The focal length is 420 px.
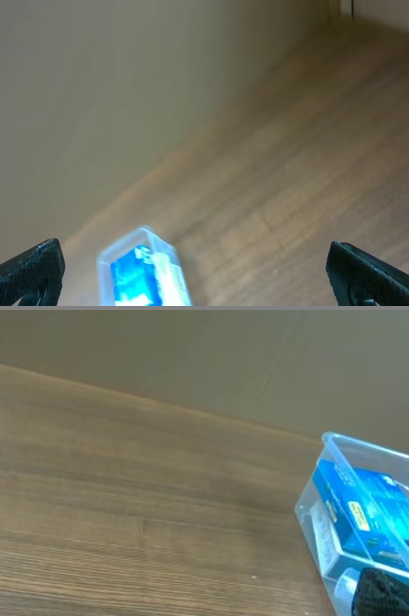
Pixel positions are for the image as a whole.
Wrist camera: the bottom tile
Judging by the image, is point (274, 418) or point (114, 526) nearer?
point (114, 526)

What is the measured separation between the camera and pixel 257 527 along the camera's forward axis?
0.45 meters

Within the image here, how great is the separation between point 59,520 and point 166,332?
32.6 cm

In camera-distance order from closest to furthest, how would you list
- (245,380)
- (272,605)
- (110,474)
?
1. (272,605)
2. (110,474)
3. (245,380)

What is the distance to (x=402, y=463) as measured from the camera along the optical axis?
0.49m

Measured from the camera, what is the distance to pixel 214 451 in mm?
553

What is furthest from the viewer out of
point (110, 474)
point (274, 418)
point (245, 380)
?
point (274, 418)

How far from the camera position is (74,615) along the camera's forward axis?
0.28m

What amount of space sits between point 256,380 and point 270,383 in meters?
0.02

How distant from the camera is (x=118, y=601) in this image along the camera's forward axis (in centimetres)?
30.4

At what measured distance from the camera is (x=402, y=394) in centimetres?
69.3

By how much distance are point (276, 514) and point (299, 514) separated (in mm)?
29

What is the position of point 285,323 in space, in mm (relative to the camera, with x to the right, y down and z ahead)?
(112, -197, 588)

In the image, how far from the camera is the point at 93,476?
0.42 metres

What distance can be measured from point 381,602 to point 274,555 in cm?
33.4

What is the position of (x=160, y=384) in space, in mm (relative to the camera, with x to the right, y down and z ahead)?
(-66, -116, 608)

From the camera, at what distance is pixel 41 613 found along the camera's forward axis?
10.72 inches

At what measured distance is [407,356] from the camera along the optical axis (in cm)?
65.4

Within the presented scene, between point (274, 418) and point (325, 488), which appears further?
point (274, 418)

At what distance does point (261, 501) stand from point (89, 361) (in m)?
0.30

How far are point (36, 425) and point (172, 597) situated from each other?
255 millimetres

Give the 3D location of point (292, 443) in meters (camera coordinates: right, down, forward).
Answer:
(0.134, -0.032, 0.664)

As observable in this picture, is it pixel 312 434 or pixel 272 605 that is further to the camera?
pixel 312 434
